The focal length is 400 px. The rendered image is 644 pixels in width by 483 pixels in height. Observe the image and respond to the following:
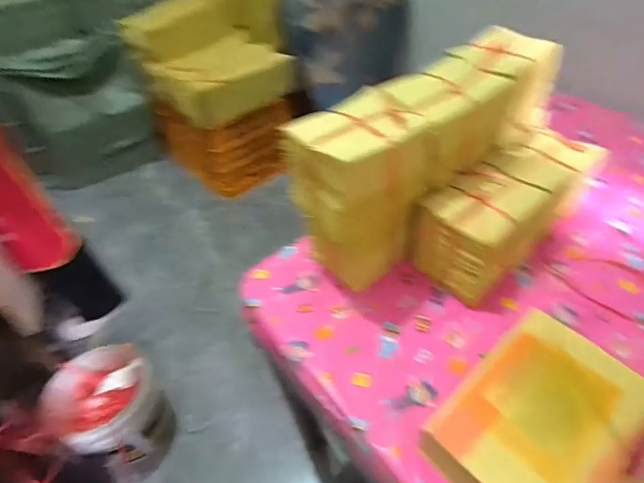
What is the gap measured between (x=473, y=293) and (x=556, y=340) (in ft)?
0.42

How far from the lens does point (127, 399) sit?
1121 mm

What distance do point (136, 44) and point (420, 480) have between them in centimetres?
206.3

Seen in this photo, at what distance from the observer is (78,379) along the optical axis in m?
1.13

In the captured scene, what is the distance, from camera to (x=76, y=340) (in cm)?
148.5

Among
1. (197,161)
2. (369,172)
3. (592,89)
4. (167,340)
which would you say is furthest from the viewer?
(197,161)

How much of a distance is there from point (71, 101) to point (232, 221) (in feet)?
3.25

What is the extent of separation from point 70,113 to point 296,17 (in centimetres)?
145.8

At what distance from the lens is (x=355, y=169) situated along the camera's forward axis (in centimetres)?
48.9

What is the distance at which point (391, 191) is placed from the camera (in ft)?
1.83

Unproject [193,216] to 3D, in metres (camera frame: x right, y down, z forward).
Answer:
(-0.599, -0.116, 1.941)

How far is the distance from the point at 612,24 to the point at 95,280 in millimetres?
1666

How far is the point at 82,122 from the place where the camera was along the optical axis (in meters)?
2.08

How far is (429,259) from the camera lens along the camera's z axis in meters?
0.61

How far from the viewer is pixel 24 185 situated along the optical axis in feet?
3.82

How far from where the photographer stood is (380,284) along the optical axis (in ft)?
2.14

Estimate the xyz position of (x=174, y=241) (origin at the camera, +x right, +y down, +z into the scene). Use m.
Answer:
(-0.665, 0.002, 1.886)

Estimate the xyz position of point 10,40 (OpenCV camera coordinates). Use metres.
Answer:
(-1.450, -0.938, 1.988)

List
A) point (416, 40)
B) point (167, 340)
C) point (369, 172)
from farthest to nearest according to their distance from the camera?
point (167, 340)
point (416, 40)
point (369, 172)

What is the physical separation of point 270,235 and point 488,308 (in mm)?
1306

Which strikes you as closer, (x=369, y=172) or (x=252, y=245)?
(x=369, y=172)

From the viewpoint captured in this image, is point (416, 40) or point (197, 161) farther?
point (197, 161)

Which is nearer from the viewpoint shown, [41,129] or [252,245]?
[252,245]
